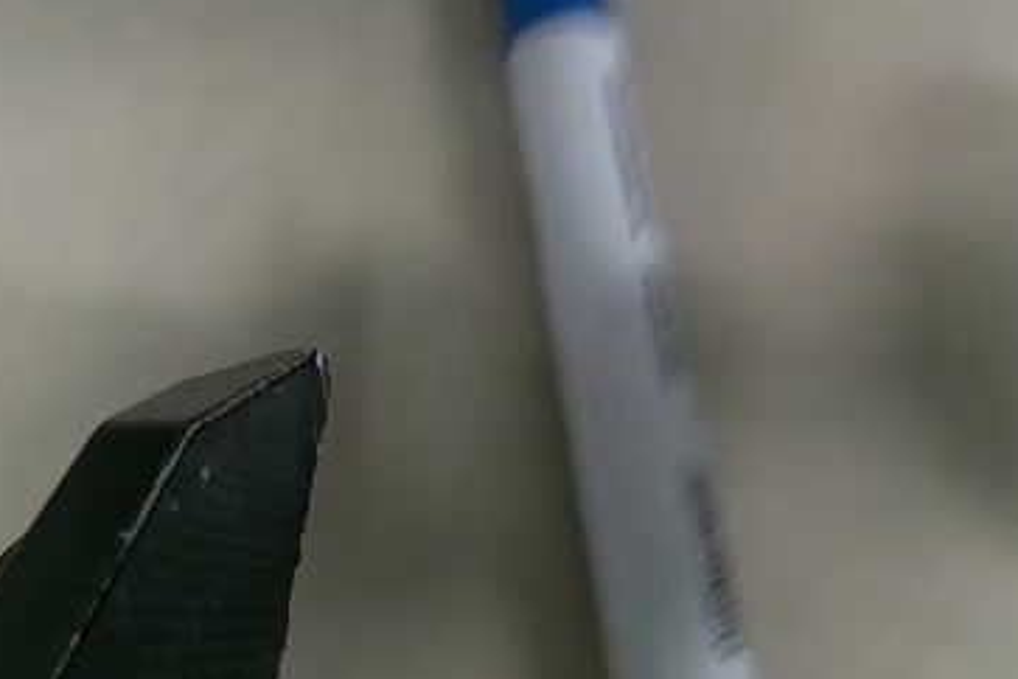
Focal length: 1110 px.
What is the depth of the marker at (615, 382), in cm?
10.6
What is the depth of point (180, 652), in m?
0.069
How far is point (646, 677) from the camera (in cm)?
9.7
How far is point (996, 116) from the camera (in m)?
0.132
